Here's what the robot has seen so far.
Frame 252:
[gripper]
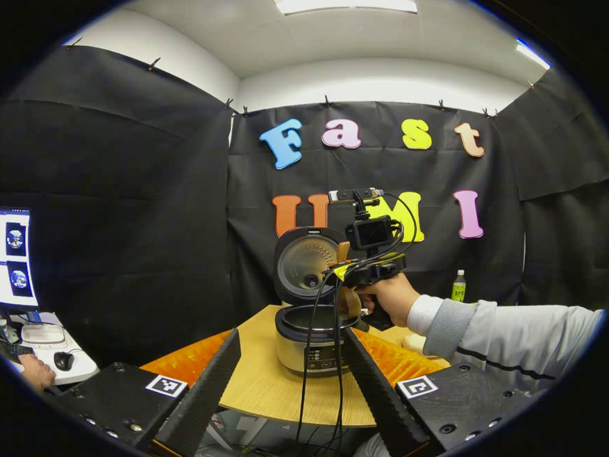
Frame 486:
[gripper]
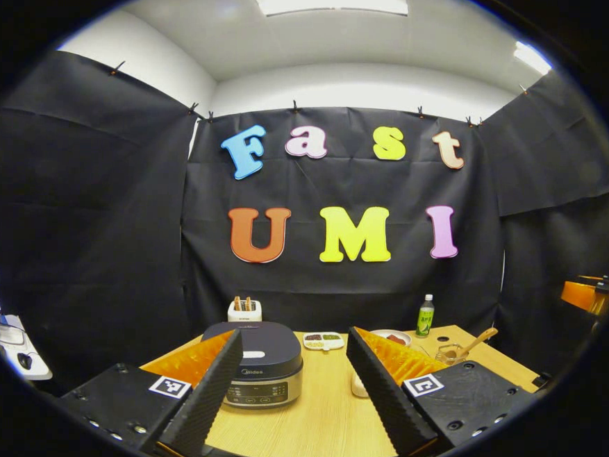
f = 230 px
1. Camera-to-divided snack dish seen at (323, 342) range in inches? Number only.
28.7
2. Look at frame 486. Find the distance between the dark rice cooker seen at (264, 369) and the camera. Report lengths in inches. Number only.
12.1
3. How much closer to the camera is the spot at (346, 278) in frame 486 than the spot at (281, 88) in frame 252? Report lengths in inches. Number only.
25.0
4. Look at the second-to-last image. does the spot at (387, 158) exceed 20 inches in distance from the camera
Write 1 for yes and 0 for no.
1
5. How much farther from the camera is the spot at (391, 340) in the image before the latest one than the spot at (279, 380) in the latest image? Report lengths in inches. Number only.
10.0
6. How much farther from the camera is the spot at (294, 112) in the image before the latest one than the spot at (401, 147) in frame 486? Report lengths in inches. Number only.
6.7
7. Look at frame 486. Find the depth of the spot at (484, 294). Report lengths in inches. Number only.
28.9
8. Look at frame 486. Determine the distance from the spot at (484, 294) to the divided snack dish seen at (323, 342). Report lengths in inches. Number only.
31.0
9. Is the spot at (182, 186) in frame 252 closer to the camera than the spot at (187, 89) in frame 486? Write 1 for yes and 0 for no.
1
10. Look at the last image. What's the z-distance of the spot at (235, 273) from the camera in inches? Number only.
39.7
